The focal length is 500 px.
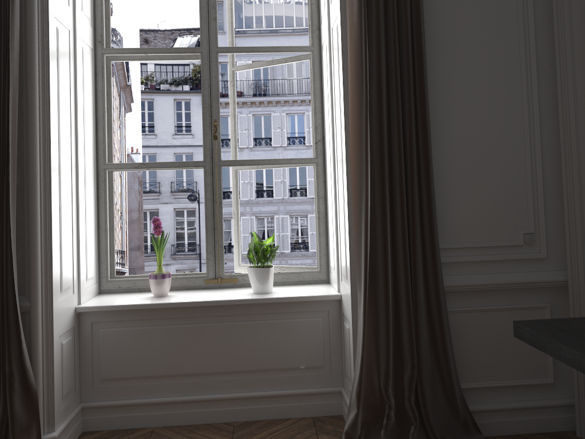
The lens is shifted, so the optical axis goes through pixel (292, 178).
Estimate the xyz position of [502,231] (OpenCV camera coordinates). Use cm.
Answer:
(111, 28, 266)

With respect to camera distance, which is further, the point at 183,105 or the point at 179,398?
the point at 183,105

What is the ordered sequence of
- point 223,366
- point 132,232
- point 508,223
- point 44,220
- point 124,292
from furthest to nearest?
point 132,232 > point 124,292 > point 223,366 > point 508,223 > point 44,220

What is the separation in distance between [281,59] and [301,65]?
106 inches

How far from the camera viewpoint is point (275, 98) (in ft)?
20.2

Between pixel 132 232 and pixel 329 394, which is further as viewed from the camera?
pixel 132 232

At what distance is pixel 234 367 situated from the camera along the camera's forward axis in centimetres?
287

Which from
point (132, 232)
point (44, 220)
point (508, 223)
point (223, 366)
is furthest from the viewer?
point (132, 232)

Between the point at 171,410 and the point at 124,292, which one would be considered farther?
the point at 124,292

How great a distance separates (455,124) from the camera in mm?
2667

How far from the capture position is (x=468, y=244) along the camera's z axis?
263 cm

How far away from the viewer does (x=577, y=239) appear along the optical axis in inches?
99.6

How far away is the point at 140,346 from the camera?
2840 mm

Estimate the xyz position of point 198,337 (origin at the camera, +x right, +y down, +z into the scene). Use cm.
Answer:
(-53, 90, 287)

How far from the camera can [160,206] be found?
5.97m

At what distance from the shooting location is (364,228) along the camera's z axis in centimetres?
245

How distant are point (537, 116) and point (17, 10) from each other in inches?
105

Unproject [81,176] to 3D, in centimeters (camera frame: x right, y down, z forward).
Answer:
(-121, -1, 290)

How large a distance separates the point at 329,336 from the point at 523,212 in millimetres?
1269

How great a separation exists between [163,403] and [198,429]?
24cm

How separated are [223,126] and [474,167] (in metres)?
3.94

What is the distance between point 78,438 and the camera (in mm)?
2705

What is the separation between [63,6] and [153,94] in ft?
10.8
